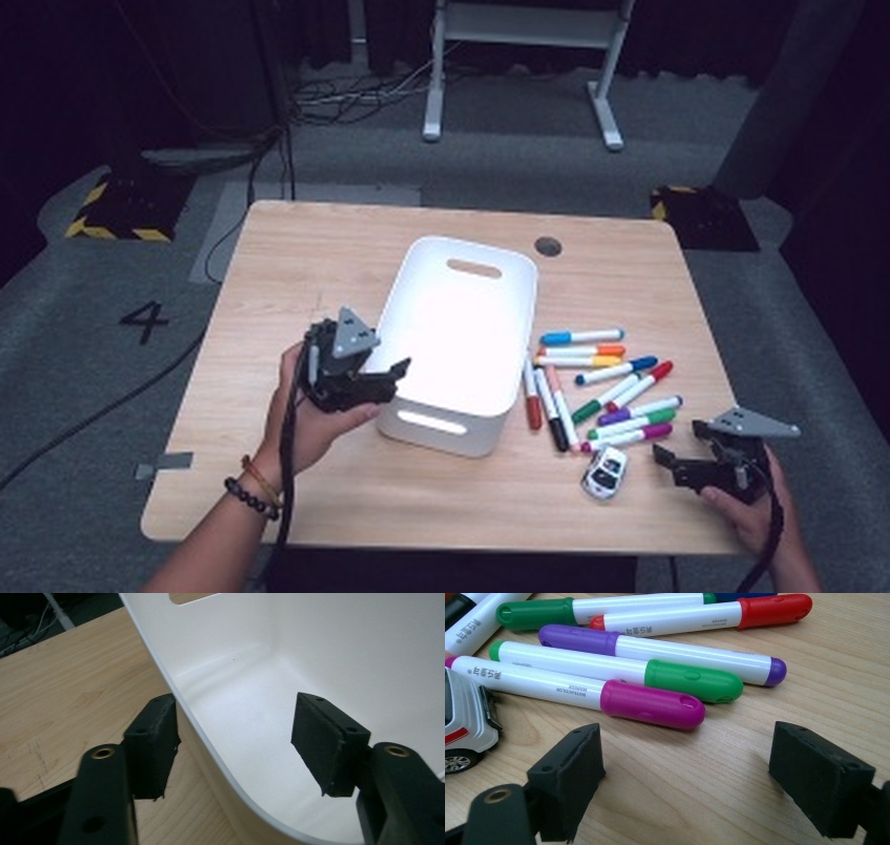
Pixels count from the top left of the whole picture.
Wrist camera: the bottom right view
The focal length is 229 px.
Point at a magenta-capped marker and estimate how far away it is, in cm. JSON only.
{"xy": [602, 696], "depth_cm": 10.5}
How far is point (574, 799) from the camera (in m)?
0.066
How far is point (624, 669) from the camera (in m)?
0.112
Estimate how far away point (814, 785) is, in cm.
6.8
